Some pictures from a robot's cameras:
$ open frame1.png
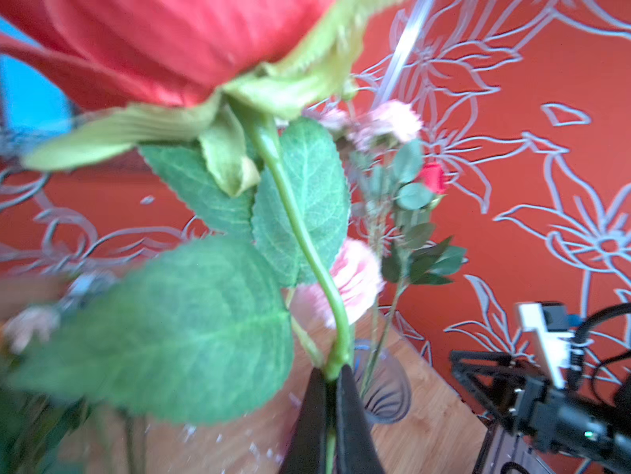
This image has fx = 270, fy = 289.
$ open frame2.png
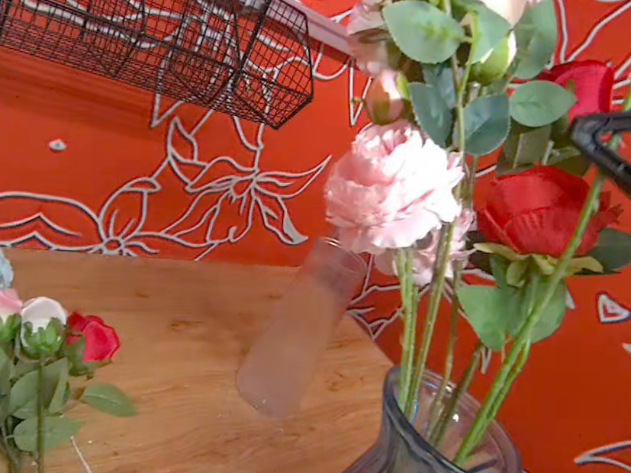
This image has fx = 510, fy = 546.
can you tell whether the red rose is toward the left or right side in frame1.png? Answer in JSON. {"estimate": "right"}
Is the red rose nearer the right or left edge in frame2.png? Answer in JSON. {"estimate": "left"}
